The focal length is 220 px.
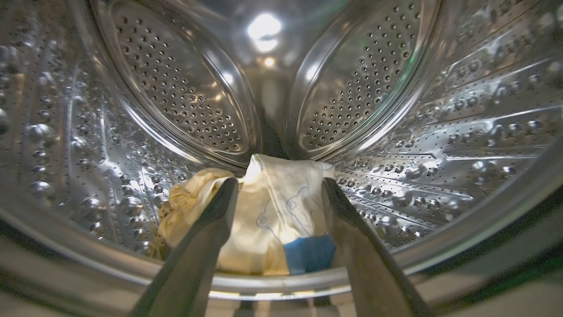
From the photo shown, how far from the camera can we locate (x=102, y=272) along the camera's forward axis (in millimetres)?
140

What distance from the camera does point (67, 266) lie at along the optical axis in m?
0.130

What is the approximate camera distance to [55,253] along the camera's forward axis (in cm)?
12.9

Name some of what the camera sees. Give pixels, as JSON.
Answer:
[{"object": "washing machine", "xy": [461, 132]}]

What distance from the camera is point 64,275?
12.6cm
